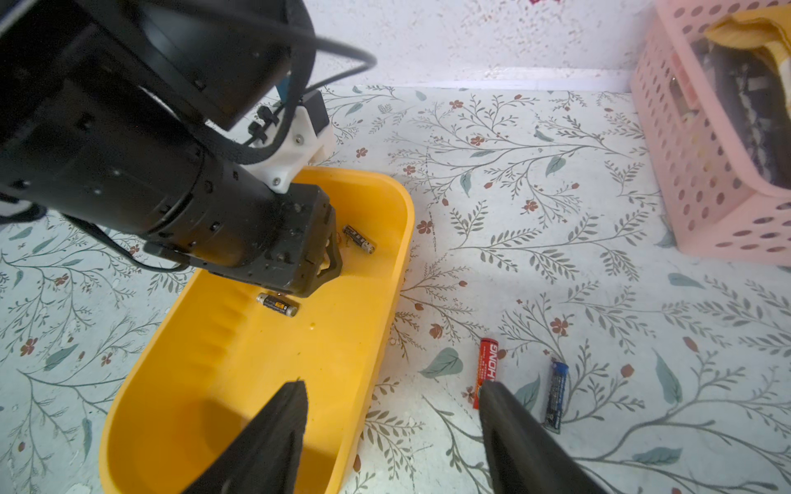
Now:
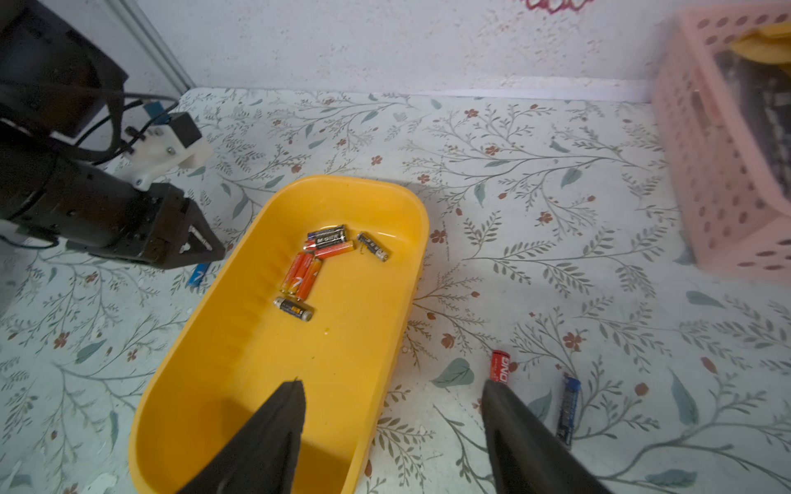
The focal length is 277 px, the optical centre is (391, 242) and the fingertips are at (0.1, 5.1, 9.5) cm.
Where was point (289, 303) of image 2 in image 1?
[273, 298]
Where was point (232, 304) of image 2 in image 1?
[212, 302]
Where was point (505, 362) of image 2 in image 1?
[493, 349]
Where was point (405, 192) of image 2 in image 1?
[391, 182]
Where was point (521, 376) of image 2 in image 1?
[509, 363]
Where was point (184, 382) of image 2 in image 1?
[161, 383]
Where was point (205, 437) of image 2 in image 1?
[184, 440]
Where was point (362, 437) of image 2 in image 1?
[348, 432]
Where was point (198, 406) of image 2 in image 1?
[176, 408]
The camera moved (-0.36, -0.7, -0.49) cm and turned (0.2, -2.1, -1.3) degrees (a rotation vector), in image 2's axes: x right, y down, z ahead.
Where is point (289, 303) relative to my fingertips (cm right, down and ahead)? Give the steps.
Same point in image 1: (273, 298)
Lens distortion: small
Without the rotation = (273, 298) rotated by (-0.2, 2.1, 1.3) degrees = (284, 296)
Parallax in y = 296 - 303 = -7 px, too small to triangulate
Depth ≈ 27.4 cm
Right of the camera ≈ -10.2 cm
Down from the camera ≈ 5.6 cm
From the fingertips = (right, down, depth) - fingertips = (-10.2, 5.6, 27.4) - (0.1, 5.1, 9.5) = (-10.3, 0.5, 17.9) cm
Is that point where the fingertips would close? no
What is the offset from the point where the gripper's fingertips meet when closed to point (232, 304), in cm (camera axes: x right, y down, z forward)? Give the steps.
Same point in image 1: (212, 302)
Lens distortion: small
Without the rotation = (212, 302) rotated by (-0.2, 2.1, 1.3) degrees = (225, 298)
Parallax in x = 225 - 232 = -7 px, too small to triangulate
Depth ≈ 24.6 cm
Right of the camera ≈ -14.2 cm
Down from the camera ≈ 5.2 cm
From the fingertips = (right, down, depth) - fingertips = (-14.2, 5.2, 24.6) - (0.1, 5.1, 9.5) = (-14.3, 0.1, 15.1) cm
Is that point where the fingertips would close? no
